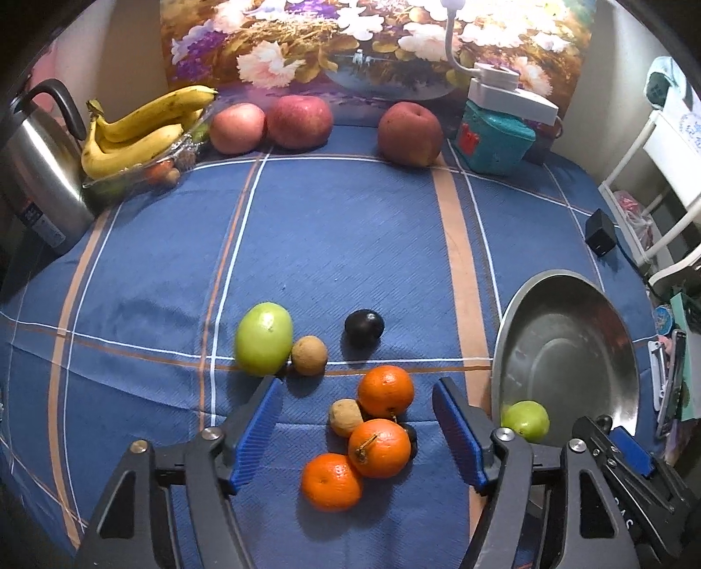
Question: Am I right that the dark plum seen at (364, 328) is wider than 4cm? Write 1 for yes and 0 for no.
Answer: 0

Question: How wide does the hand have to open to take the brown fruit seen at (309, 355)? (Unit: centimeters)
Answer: 2.4

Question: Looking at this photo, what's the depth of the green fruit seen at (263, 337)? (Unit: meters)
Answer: 0.158

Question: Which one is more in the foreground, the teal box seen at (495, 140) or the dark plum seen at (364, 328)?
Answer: dark plum

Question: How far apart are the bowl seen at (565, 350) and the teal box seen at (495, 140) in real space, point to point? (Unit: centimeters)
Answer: 24.5

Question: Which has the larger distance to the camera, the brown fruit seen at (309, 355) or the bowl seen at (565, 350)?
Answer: bowl

